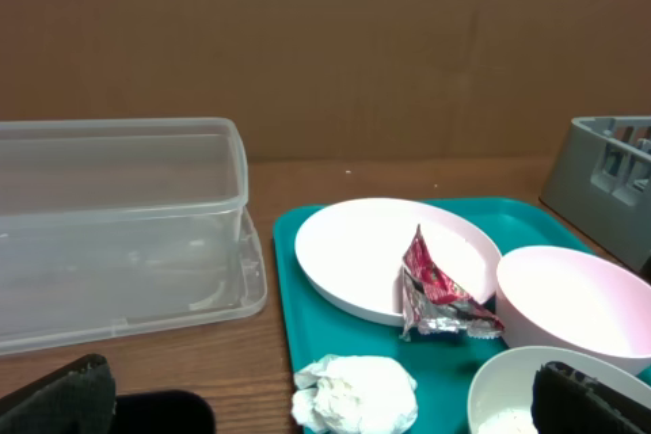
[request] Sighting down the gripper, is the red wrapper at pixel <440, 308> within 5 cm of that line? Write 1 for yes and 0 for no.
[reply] 0
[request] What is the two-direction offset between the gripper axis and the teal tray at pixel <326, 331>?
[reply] 0.1 cm right and 15.0 cm down
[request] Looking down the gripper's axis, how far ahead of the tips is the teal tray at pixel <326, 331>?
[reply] 19.6 cm
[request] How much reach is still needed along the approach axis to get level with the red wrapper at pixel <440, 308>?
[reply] 17.1 cm
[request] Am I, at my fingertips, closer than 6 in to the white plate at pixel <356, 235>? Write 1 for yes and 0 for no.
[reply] 0
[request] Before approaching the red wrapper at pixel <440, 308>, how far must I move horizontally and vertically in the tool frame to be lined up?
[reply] 7.8 cm right and 10.9 cm down
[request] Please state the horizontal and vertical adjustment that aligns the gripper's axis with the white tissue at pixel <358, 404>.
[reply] 1.9 cm right and 12.6 cm down
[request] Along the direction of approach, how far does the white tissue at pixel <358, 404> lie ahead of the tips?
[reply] 10.5 cm
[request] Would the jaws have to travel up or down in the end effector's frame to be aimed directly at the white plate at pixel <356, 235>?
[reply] down
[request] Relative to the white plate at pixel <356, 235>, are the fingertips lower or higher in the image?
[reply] lower
